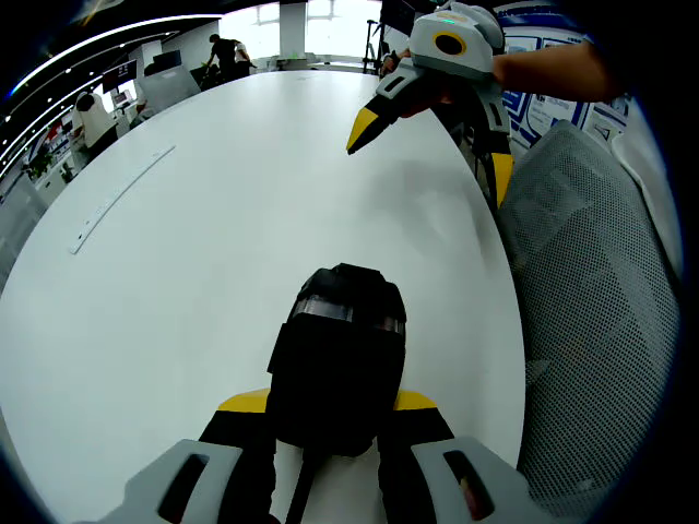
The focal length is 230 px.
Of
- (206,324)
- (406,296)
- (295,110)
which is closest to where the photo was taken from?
(206,324)

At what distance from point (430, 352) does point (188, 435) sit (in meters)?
0.18

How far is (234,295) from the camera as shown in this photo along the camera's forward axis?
0.17 m

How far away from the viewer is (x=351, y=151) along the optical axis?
7.72 inches

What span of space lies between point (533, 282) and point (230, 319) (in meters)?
0.30

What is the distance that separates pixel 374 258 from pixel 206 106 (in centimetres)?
80.3

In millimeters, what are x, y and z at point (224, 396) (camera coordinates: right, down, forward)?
(-74, 80, 127)

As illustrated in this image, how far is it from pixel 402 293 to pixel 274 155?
0.26 meters

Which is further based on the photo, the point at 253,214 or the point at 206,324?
the point at 253,214

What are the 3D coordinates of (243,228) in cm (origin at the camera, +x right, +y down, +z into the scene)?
(-8.9, -4.6, 20.9)

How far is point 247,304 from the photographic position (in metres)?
0.17

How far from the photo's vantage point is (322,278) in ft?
0.27

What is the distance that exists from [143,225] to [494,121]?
0.40 meters

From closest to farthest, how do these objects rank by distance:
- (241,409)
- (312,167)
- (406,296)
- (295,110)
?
(241,409) < (406,296) < (312,167) < (295,110)

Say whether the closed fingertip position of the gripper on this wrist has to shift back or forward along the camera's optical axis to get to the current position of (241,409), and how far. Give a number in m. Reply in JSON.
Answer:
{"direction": "back", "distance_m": 0.037}

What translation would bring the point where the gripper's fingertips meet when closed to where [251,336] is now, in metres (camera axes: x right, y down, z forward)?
(-0.063, -0.016, 0.037)

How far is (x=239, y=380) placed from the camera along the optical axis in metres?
0.13

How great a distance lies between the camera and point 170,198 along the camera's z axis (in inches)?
9.40

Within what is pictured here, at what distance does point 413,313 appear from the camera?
170 mm

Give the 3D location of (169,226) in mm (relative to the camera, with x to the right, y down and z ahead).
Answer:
(-187, -56, 209)

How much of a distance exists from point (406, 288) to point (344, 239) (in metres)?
0.07

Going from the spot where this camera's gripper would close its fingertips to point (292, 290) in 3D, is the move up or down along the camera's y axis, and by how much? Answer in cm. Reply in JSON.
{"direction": "up", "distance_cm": 4.7}

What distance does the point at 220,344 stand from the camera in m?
0.15

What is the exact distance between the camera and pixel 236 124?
0.38 m

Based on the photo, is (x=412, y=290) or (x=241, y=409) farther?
(x=412, y=290)

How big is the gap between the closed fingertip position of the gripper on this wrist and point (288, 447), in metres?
0.06
